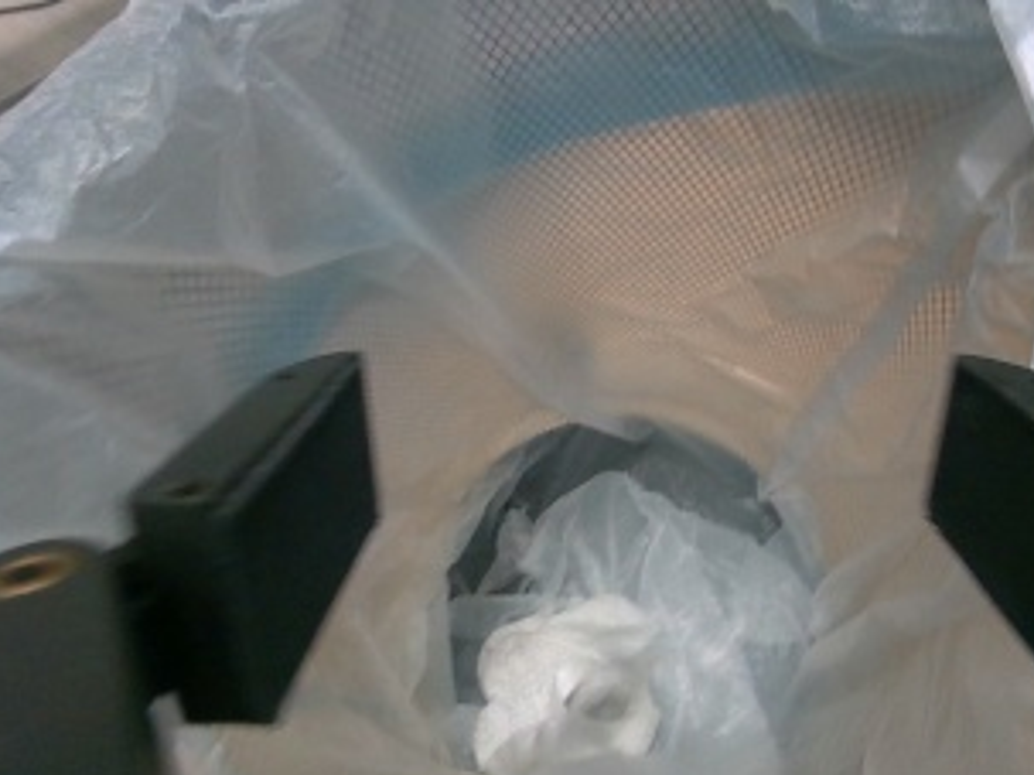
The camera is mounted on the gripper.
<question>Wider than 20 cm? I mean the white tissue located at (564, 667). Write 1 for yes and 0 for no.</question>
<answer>0</answer>
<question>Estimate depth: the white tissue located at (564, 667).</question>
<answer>12.0 in</answer>
